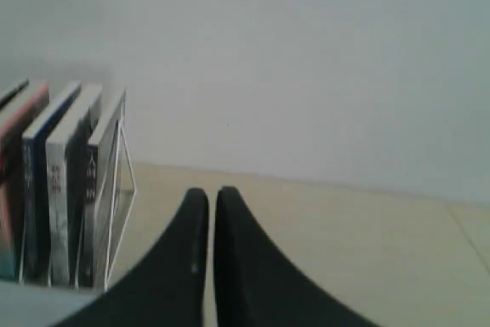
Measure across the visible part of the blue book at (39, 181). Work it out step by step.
True span ≈ 21.8 cm
Endpoints: (22, 280), (54, 100)
Span in the image = √((54 − 22)² + (280 − 100)²) = 183 px
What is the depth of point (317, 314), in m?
0.06
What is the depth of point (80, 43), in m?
0.65
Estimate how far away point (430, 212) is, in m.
0.68
